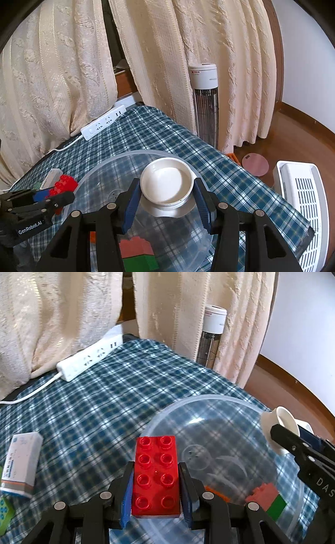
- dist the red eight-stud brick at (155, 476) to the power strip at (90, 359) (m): 0.319
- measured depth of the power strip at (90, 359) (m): 0.313
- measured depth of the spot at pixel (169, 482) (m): 0.094
